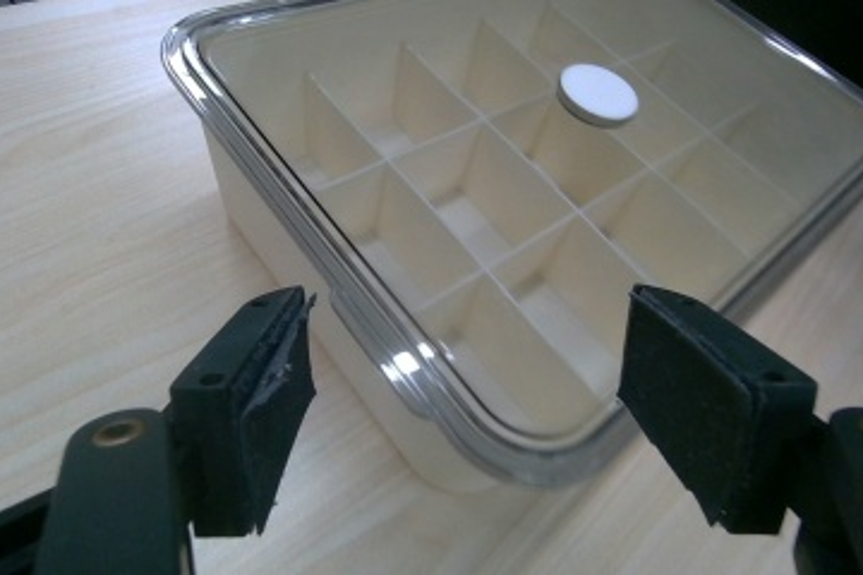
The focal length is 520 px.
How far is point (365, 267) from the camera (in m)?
0.147
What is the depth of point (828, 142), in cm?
27.7
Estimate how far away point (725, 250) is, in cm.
24.0
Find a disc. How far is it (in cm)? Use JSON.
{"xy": [598, 92], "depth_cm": 21.8}
